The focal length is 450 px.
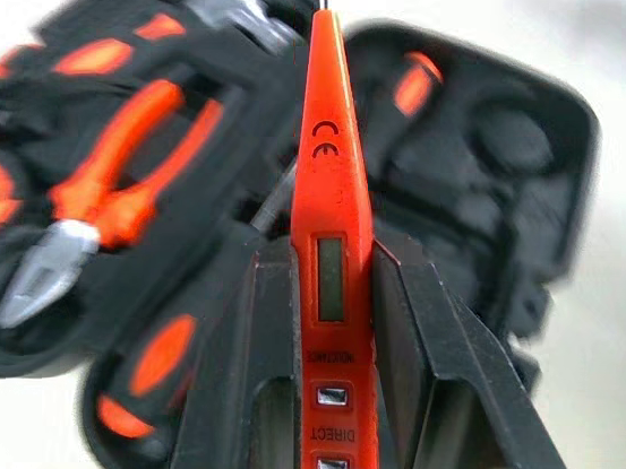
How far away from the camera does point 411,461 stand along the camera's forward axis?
0.07 m

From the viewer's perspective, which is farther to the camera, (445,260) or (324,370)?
(445,260)

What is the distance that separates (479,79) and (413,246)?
0.18m

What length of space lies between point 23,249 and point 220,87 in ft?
0.39

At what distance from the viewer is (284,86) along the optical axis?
222 millimetres

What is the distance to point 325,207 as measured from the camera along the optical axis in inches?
3.40

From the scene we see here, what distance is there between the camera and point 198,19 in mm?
244

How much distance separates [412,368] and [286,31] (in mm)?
229

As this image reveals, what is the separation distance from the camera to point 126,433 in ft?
0.48

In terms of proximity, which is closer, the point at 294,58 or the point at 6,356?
the point at 6,356

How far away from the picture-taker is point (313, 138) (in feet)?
0.29

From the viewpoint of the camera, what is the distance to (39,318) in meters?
0.17

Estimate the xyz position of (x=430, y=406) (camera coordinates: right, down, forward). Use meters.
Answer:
(0.016, 0.023, 0.061)

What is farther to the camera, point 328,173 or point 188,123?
point 188,123

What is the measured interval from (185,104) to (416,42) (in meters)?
0.13

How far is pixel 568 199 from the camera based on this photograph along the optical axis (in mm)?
200

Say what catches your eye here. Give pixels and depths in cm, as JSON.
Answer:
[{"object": "tester", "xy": [328, 182], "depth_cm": 8.7}]

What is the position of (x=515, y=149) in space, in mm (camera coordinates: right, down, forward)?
(98, -41, 218)
